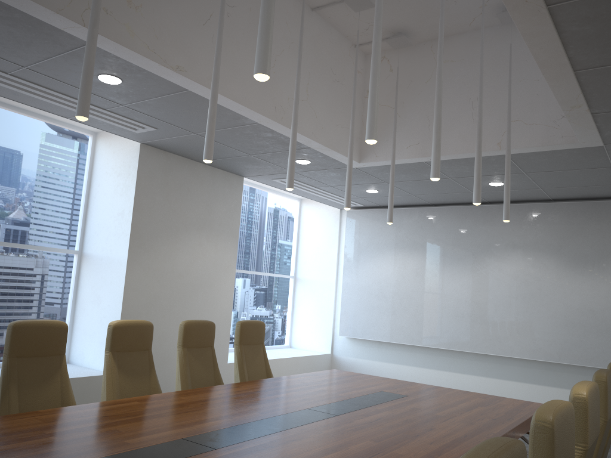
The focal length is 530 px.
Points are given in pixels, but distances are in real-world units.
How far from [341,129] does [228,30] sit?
2.11 m

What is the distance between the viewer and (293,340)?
11.0 meters

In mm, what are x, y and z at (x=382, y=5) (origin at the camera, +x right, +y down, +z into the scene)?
(457, -1332, 3155)

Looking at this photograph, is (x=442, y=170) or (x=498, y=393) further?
(x=498, y=393)

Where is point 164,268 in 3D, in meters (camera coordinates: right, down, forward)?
(-1.89, 0.52, 7.07)

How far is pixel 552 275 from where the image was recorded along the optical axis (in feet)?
26.9

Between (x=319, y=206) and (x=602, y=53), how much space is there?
7.72 m

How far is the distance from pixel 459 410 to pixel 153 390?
101 inches

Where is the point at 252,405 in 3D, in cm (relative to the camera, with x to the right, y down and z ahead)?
(-39, 129, 388)

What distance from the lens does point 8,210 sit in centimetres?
643

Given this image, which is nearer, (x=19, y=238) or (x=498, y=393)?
(x=19, y=238)

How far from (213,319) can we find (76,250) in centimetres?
214

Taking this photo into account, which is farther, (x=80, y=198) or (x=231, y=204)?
(x=231, y=204)

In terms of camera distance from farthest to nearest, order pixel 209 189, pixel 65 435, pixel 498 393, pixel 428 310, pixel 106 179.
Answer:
pixel 428 310 > pixel 498 393 > pixel 209 189 > pixel 106 179 > pixel 65 435

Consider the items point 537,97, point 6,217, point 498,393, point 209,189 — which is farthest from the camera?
point 498,393

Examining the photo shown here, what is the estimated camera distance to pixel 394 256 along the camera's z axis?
9781mm

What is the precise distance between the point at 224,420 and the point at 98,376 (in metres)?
3.51

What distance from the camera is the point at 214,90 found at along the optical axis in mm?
3870

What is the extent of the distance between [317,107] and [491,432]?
3.98 meters

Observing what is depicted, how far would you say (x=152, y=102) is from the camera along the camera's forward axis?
207 inches

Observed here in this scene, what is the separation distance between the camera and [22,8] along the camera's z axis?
3.54m

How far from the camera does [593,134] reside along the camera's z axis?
520 centimetres

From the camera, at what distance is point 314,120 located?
612 cm
